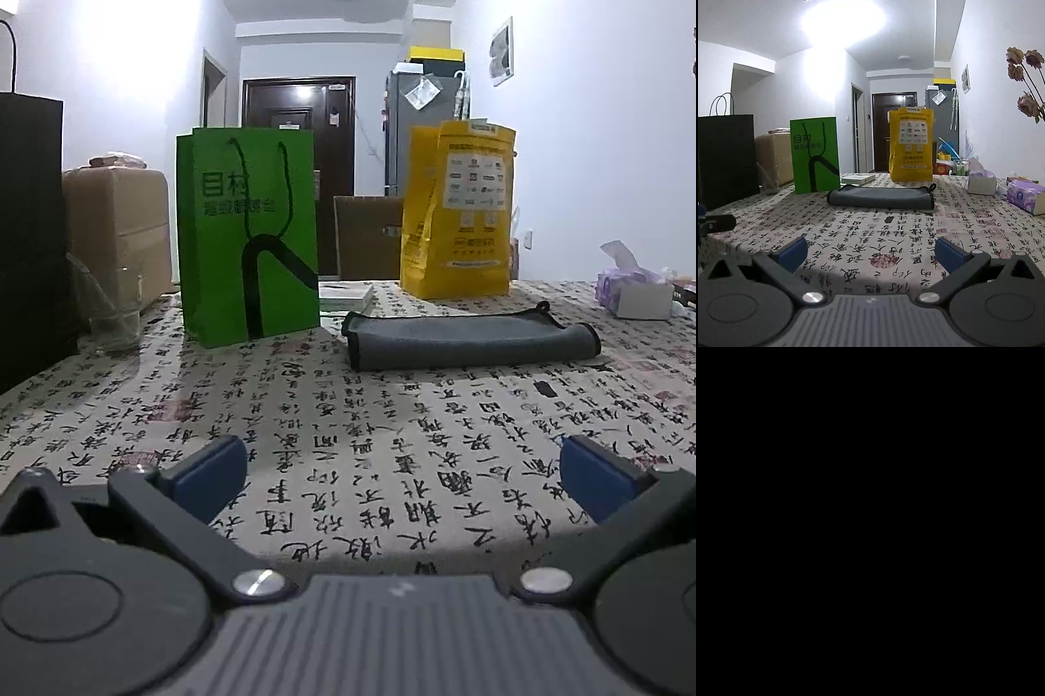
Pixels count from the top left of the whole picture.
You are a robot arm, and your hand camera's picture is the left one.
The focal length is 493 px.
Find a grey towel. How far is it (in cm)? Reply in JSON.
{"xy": [470, 342], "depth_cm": 53.9}
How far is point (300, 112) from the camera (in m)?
4.743
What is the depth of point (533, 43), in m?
2.034
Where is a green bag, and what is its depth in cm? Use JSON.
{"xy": [248, 235], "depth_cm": 59.1}
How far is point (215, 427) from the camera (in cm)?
38.4
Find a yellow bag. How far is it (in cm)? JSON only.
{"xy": [460, 223], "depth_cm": 82.3}
